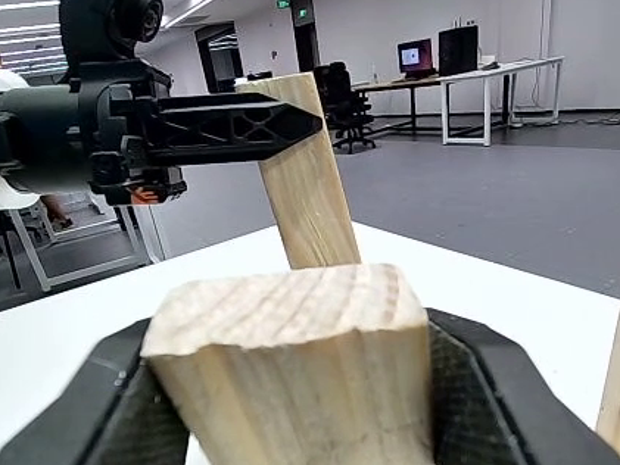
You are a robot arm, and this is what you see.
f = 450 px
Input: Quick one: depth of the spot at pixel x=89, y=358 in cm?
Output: 7
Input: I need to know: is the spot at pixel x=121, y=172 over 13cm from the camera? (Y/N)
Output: Y
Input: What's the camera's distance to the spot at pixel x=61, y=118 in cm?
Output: 21
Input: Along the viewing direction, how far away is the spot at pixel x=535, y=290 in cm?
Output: 51
